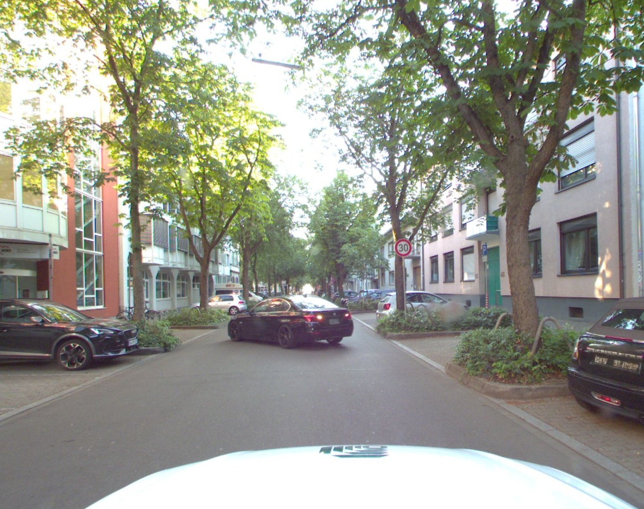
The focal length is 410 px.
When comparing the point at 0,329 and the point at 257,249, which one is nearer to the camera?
the point at 0,329

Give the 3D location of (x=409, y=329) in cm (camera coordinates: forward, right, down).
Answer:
(1320, 289, 244)

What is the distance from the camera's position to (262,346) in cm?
1183

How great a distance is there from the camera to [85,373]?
8779 mm

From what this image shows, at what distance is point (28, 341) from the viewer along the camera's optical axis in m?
9.09

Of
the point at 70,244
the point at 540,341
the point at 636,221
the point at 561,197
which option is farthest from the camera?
the point at 70,244

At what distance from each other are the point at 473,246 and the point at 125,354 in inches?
736

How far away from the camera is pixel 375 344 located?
38.1 ft

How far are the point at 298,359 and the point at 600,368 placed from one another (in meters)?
6.16

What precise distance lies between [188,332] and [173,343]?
496cm

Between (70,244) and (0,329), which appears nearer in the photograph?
(0,329)

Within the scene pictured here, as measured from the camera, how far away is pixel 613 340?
4106 mm

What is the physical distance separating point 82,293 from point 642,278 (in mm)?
22824

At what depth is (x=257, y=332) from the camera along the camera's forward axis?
12.4 m

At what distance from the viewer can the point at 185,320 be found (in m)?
18.9

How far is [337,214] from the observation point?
38.2 metres

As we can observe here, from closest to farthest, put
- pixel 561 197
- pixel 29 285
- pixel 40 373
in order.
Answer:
pixel 40 373 → pixel 561 197 → pixel 29 285

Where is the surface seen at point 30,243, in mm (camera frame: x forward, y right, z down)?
(15647, -10379, -334)

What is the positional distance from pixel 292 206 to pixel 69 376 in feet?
77.7

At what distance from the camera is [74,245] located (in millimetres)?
20398

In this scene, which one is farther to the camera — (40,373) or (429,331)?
(429,331)

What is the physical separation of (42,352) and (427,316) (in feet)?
35.4

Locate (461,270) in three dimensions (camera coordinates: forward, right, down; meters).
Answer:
(24.53, 8.47, 1.01)
